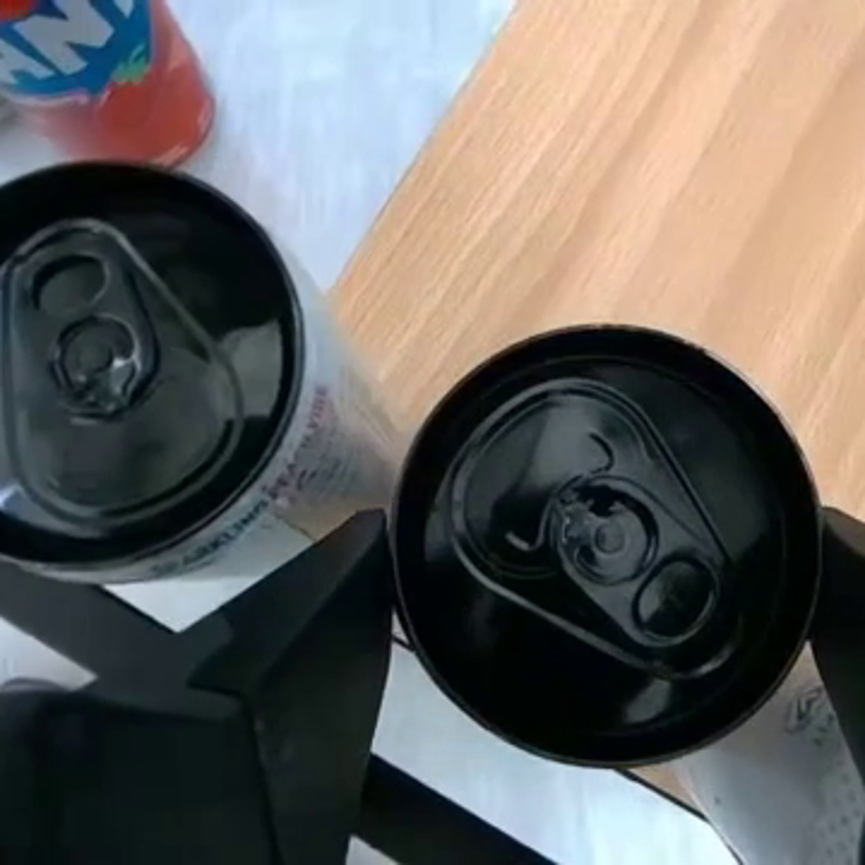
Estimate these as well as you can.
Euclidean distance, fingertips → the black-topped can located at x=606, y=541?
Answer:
0.015 metres
